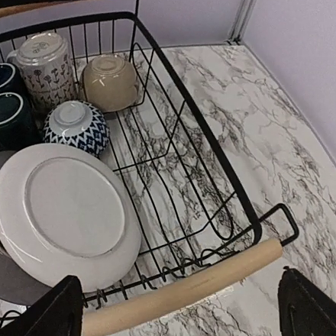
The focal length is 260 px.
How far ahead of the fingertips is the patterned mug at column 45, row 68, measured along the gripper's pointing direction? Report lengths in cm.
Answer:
About 30.2 cm along the axis.
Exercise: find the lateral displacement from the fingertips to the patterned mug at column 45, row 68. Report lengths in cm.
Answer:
That's 19.2 cm to the left.
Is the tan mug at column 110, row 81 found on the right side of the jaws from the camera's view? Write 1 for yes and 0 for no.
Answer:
0
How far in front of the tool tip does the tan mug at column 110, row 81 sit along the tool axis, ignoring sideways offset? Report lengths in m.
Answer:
0.367 m from the fingertips.
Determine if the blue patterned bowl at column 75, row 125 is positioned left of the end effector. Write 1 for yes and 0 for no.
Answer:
1
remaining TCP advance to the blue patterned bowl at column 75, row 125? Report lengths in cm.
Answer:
Roughly 28.2 cm ahead of the tips.
